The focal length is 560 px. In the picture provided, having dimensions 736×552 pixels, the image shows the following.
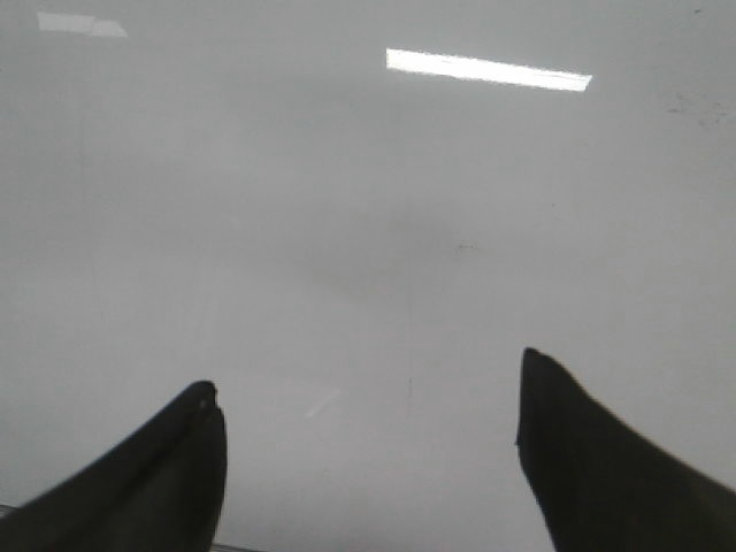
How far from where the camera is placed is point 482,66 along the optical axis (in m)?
0.299

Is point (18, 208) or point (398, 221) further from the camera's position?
point (18, 208)

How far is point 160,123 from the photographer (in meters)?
0.329

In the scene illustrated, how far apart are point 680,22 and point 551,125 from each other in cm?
7.6

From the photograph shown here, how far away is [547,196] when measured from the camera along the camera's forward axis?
31.5 cm

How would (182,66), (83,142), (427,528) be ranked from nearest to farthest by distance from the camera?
(182,66)
(83,142)
(427,528)

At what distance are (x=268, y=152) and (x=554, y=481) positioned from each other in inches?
10.38

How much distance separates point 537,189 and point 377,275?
104 millimetres

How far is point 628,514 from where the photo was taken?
2.89 inches

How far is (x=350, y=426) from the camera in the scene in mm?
376

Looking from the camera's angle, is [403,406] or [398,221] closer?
[398,221]

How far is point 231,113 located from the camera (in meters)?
0.322

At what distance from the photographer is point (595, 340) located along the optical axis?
33.7cm

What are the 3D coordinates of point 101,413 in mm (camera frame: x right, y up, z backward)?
(-182, -105, -397)

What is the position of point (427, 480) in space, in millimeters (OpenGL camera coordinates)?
(42, -145, -381)

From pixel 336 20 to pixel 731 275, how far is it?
25.7cm

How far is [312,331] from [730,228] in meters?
0.244

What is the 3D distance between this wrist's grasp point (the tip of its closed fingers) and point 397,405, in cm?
25.8

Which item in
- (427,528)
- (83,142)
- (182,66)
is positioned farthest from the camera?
(427,528)

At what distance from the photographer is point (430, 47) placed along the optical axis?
299mm

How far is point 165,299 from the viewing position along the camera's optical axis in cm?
36.4

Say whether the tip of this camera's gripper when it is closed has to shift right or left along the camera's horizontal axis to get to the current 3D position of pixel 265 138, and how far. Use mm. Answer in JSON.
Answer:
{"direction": "left", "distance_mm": 60}

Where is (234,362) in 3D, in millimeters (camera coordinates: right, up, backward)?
(-85, -66, -372)

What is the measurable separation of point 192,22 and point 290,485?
0.988 ft

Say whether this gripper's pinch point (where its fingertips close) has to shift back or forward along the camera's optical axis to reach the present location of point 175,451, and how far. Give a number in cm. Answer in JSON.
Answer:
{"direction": "back", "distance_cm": 2.7}

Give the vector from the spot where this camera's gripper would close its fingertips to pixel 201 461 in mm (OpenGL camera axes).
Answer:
(-32, -3, 16)

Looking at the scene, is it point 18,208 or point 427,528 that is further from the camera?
point 427,528
